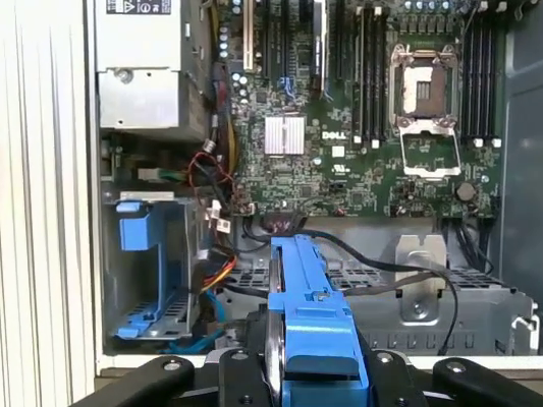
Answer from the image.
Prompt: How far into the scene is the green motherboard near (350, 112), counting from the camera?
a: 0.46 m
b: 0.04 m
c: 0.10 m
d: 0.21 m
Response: a: 0.46 m

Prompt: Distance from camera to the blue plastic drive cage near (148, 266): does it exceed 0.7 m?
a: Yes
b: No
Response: b: No

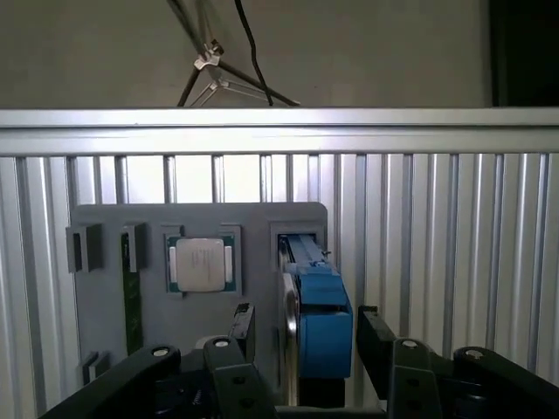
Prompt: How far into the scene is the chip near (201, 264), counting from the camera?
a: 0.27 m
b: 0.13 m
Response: a: 0.27 m

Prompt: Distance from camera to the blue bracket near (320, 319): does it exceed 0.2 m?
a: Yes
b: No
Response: b: No

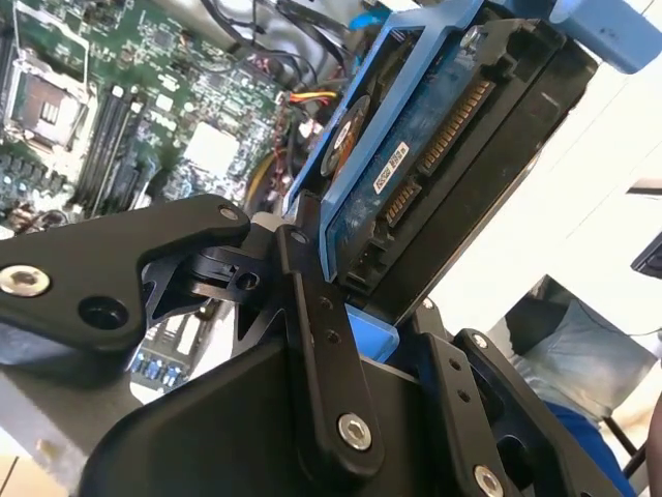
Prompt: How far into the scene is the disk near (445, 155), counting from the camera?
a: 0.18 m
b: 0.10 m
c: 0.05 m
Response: b: 0.10 m

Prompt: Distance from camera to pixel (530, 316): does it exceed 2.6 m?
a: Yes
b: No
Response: b: No

